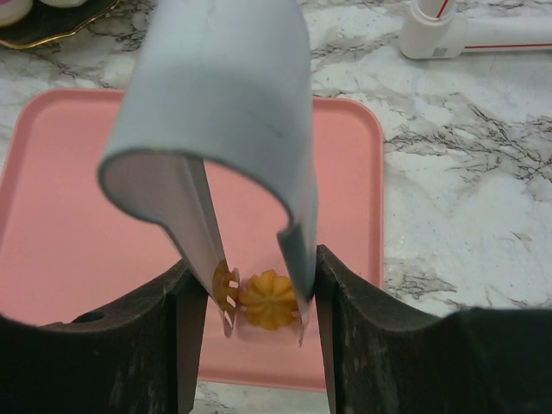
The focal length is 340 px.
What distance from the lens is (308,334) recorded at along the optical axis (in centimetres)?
24.5

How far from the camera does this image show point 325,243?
0.853ft

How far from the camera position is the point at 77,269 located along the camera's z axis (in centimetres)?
26.4

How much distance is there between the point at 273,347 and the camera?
244 millimetres

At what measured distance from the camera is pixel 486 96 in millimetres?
285

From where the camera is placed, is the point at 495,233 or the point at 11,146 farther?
the point at 11,146

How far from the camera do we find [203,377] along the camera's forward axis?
9.47 inches

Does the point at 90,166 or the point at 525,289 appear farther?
the point at 90,166

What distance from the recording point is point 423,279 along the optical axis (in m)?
0.252

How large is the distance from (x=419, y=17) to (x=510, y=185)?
0.148m

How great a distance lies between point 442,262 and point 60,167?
320 millimetres

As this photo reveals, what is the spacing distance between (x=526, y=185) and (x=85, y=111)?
0.375 metres

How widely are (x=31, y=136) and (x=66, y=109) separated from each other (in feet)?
0.127

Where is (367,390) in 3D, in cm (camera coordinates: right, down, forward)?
(1.8, 3.6, 6.7)

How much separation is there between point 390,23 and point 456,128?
0.116 metres

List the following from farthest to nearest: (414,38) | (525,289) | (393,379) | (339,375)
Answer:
(414,38) > (525,289) > (339,375) > (393,379)

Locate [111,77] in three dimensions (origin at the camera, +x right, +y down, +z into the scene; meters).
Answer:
(-0.153, -0.121, 0.307)

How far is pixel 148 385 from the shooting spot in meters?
0.071

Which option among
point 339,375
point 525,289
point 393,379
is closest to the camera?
point 393,379

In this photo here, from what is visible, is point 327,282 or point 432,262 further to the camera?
point 432,262

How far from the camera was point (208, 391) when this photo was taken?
0.240m

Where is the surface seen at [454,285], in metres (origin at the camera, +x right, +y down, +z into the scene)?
(0.131, 0.057, 0.250)

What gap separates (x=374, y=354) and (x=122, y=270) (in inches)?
9.69
